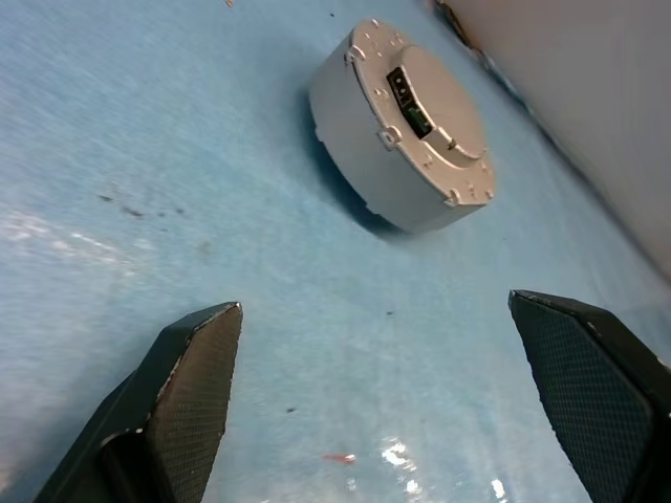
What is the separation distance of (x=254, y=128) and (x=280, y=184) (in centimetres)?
2.3

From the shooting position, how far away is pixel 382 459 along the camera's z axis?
134 mm

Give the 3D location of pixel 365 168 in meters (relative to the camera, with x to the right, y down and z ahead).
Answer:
(0.012, -0.033, 0.161)

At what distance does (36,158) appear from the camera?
96 millimetres

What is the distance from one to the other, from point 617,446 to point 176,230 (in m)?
0.106

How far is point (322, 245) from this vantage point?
0.152m

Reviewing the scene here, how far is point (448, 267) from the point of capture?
0.218m

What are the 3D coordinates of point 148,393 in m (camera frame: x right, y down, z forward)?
(-0.030, 0.022, 0.066)

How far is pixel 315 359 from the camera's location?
0.420ft

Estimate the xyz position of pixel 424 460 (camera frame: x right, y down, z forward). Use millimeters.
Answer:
(32, 75, 148)

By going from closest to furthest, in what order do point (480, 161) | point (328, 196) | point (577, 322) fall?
point (577, 322) < point (328, 196) < point (480, 161)

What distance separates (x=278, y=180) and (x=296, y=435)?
0.084 m

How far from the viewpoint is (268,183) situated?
144mm

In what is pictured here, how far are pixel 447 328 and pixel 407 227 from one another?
5.3cm

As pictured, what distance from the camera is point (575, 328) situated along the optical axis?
7.6 cm

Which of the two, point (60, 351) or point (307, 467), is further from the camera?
point (307, 467)

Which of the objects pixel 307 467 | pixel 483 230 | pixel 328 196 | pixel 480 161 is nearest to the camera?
pixel 307 467

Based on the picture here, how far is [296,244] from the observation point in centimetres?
14.2

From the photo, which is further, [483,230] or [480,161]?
[483,230]

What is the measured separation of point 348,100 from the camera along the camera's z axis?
15.5cm

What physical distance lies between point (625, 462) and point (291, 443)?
0.076m

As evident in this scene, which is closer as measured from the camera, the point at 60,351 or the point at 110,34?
the point at 60,351

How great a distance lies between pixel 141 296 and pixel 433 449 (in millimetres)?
118
